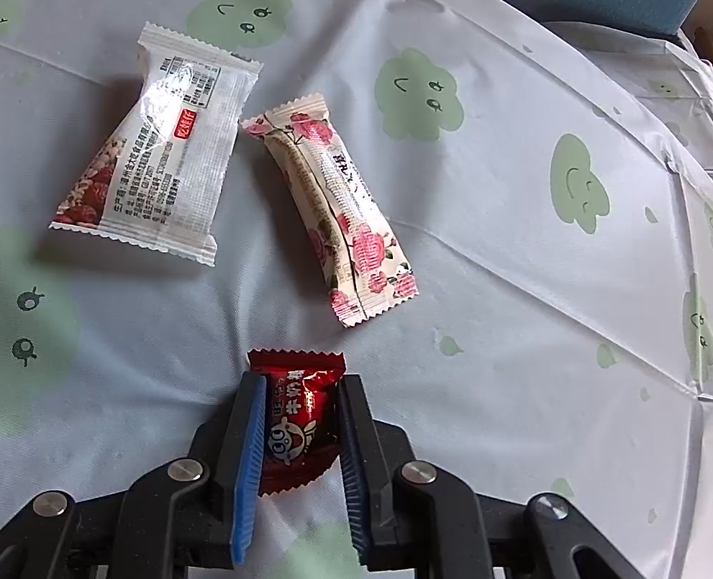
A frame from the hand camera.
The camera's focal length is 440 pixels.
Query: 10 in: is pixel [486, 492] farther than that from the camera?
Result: No
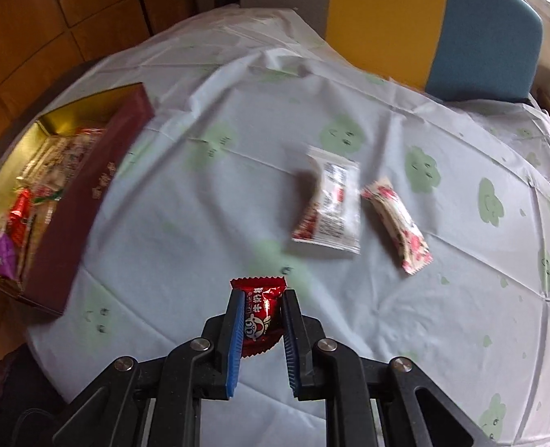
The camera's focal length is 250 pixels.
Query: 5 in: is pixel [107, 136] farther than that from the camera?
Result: Yes
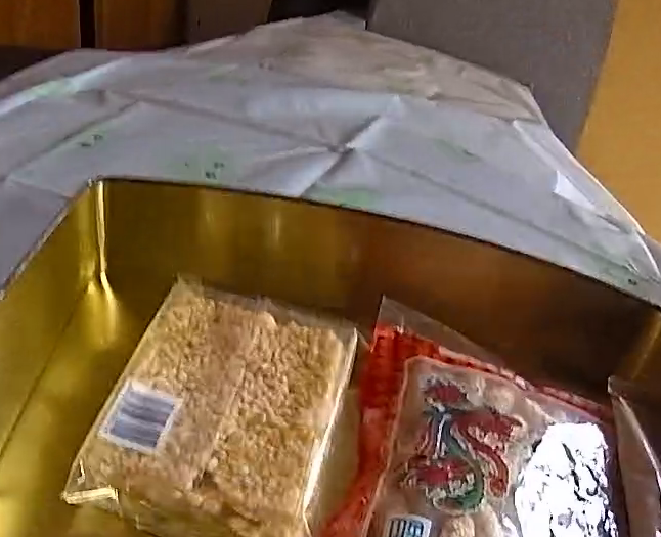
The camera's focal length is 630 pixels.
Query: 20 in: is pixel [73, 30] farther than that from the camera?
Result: Yes
